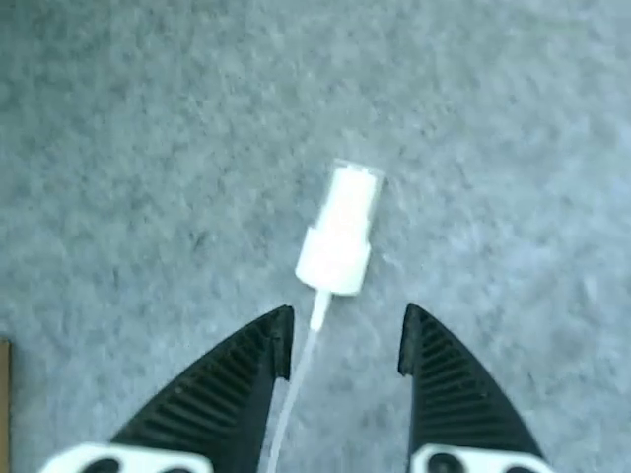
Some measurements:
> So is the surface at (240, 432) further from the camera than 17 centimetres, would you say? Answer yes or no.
No.
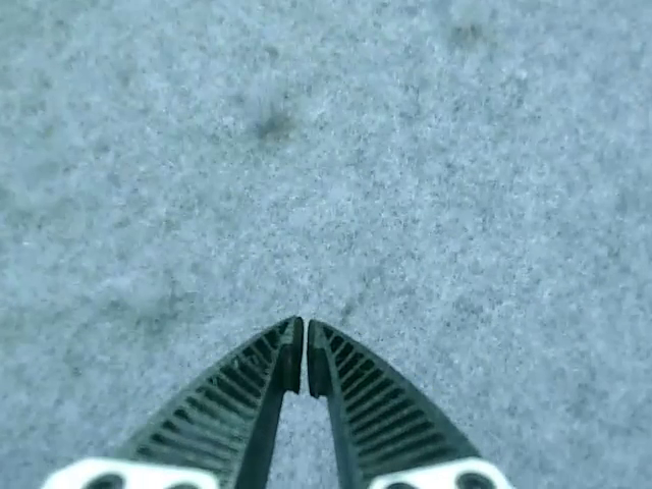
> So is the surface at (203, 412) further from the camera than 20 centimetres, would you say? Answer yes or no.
No.
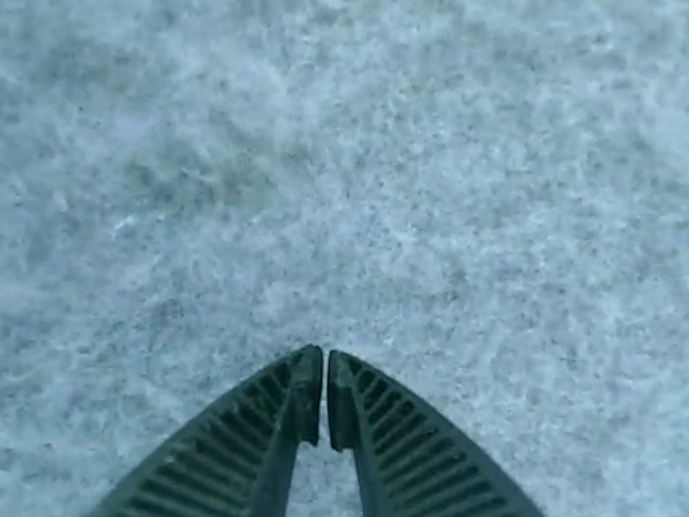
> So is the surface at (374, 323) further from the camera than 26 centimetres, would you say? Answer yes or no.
No.
